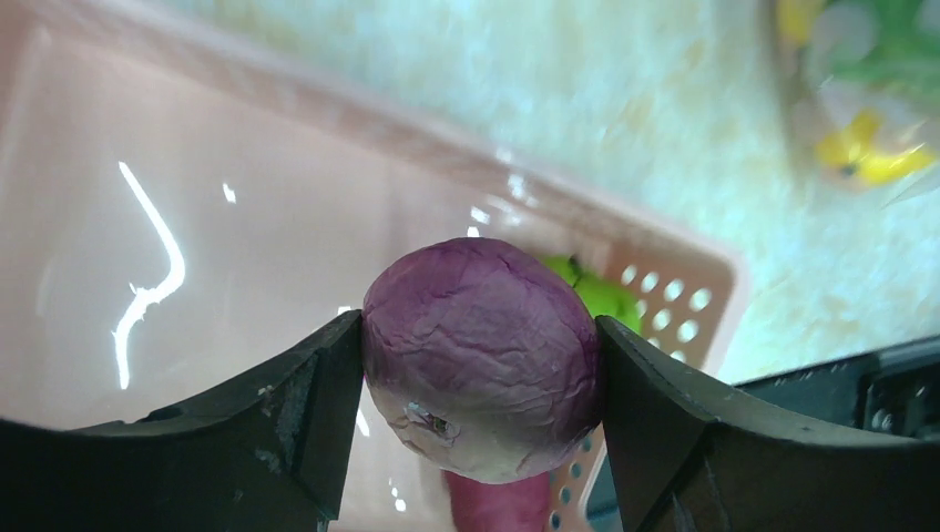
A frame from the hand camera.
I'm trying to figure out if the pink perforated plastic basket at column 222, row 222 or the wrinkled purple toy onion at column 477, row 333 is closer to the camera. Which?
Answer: Should be the wrinkled purple toy onion.
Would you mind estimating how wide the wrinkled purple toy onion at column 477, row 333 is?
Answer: Around 6.1 cm across.
